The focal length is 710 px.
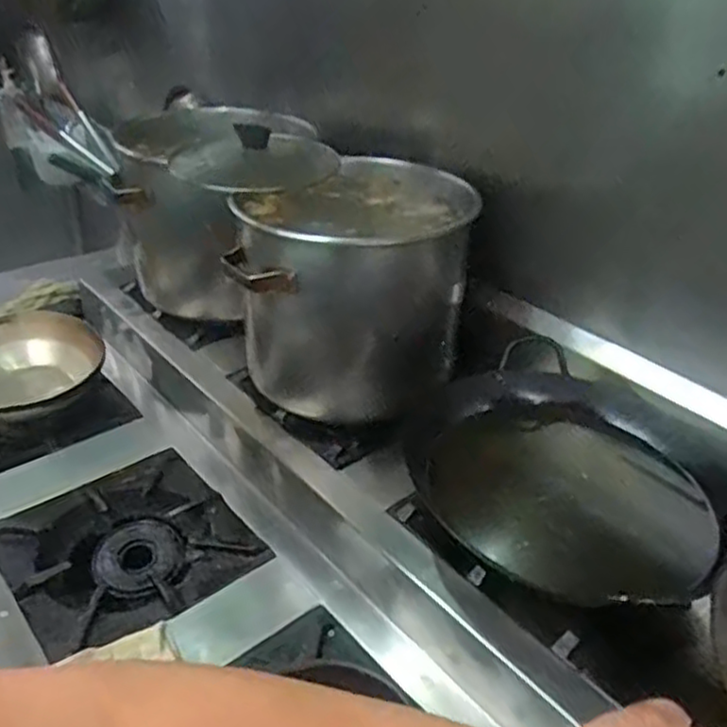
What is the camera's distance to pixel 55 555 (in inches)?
44.12

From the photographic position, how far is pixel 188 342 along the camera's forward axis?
4.867 feet

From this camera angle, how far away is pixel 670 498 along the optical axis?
111.4 centimetres

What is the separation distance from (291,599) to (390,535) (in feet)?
0.551

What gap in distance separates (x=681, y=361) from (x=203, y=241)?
100.2 centimetres

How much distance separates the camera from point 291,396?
4.080ft

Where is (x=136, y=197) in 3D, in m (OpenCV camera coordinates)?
(-0.469, -0.342, 1.467)

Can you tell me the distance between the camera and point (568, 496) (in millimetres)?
1151

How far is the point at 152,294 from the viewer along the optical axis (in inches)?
65.46

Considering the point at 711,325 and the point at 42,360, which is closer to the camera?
the point at 711,325

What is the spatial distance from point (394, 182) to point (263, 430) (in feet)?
1.673

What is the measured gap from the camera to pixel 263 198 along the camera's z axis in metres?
1.158

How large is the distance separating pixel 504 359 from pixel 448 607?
1.282 ft

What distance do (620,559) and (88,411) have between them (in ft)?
3.191

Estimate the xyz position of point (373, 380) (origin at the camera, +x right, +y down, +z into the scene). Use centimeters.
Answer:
(1.7, 2.8, 121.4)

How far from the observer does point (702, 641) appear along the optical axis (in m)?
0.718

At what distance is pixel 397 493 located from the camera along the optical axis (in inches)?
41.97

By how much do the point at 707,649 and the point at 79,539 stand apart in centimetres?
91.1

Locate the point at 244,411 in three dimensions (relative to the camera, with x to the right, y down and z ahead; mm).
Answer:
(-203, 81, 1210)

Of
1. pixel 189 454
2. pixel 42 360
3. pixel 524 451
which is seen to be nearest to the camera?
pixel 524 451

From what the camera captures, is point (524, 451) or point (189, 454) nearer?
point (524, 451)

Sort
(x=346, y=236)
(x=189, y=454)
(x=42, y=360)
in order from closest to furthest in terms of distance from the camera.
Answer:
(x=346, y=236) → (x=189, y=454) → (x=42, y=360)

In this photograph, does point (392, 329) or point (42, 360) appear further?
point (42, 360)
